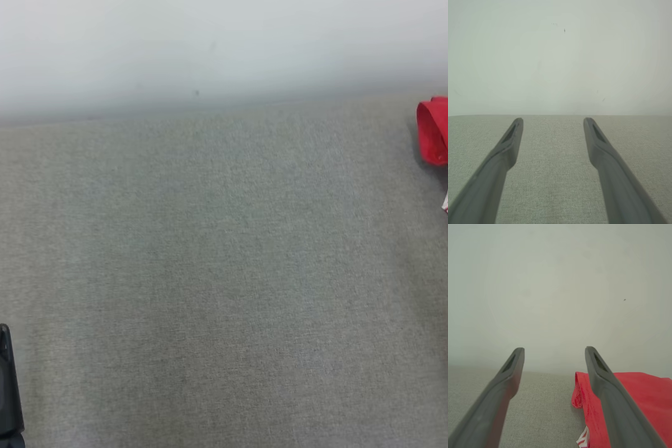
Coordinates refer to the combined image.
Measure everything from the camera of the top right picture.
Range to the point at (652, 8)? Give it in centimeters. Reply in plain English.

From where the picture was taken, the point at (652, 8) is about 51.9 cm away.

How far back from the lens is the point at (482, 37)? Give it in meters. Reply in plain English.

The point at (482, 37) sits 0.488 m from the camera.

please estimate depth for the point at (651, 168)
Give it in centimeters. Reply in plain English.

The camera is separated from the point at (651, 168) by 27.7 cm.

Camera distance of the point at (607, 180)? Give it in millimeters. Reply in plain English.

Along the camera's viewing axis, the point at (607, 180) is 74 mm out.

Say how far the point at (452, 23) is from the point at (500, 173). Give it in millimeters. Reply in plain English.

The estimated distance from the point at (500, 173) to the point at (452, 23) is 597 mm.

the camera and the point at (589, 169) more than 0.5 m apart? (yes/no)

no

